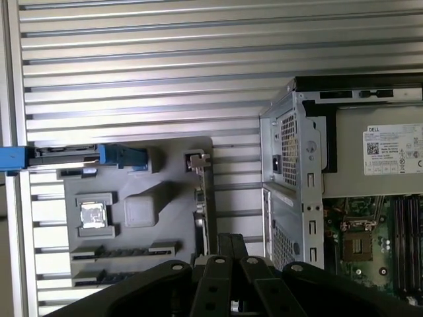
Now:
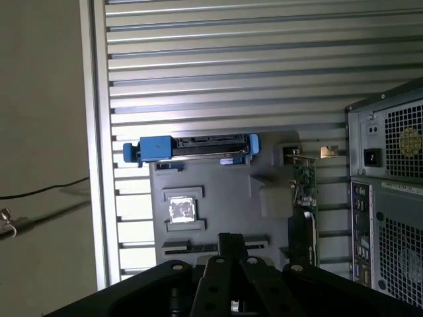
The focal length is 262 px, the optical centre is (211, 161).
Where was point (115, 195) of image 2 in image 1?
[32, 201]
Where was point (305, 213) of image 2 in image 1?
[198, 221]
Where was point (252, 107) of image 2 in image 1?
[166, 113]
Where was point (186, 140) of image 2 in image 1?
[43, 150]
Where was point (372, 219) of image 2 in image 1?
[270, 226]
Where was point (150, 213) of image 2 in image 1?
[64, 218]
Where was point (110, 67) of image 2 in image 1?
[24, 72]
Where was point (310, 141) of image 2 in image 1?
[223, 147]
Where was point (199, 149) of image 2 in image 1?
[55, 159]
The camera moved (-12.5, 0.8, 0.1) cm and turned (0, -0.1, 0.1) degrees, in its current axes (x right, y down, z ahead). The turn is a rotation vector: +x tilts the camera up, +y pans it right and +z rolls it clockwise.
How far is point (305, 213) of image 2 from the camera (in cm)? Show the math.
Same point in image 1: (198, 221)
Lens distortion: small
Without the rotation = (198, 221) rotated by (0, 0.1, -0.1) degrees = (199, 221)
Disparity in x = 199 - 305 = -106 px
Pixels from centre = 199 - 211 = -12 px
Depth = (focal length · move right - pixels from centre · move ahead) / disparity = (262 · (-12.5) - (-12) · 0.1) / (-106) = (-3275 - (-1.2)) / (-106) = -3273.8 / (-106) = 30.9 cm
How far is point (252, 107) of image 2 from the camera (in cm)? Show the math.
Same point in image 1: (166, 113)
Lens distortion: small
Without the rotation = (166, 113) rotated by (0, 0.1, -0.1) degrees = (166, 113)
Disparity in x = 166 - 252 = -86 px
Pixels from centre = 166 - 211 = -45 px
Depth = (focal length · move right - pixels from centre · move ahead) / disparity = (262 · (-12.5) - (-45) · 0.1) / (-86) = (-3275 - (-4.5)) / (-86) = -3270.5 / (-86) = 38.0 cm
